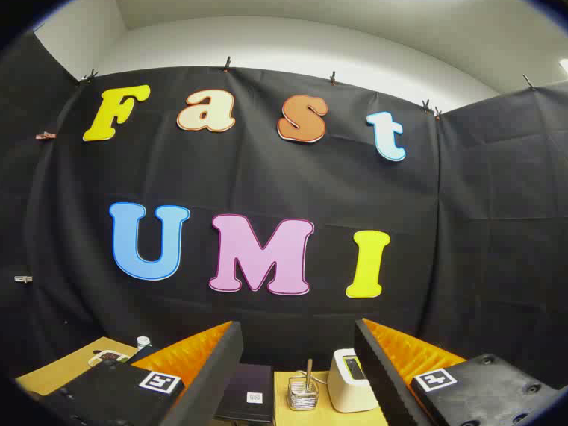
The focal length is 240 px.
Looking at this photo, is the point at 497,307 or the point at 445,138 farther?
the point at 445,138

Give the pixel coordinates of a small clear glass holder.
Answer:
(302,395)

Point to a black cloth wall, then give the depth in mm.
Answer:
[490, 241], 723 mm

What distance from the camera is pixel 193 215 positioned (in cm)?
85.8

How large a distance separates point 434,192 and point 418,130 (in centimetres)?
37.8

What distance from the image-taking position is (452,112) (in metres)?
0.99

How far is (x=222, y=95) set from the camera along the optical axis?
3.102ft

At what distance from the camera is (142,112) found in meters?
0.88

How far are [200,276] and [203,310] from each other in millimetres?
151

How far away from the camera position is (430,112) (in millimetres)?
1106

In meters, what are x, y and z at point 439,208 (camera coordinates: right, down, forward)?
(0.745, -0.031, 1.012)

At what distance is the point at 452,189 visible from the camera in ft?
3.14

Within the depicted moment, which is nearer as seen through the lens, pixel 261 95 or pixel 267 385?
pixel 267 385

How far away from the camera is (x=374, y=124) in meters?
1.02

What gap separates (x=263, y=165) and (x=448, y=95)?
1475mm

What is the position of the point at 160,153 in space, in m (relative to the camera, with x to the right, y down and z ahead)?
(-0.502, -0.277, 0.872)

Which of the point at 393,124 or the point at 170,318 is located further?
the point at 393,124

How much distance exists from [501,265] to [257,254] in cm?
96.5

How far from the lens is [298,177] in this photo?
0.93 m
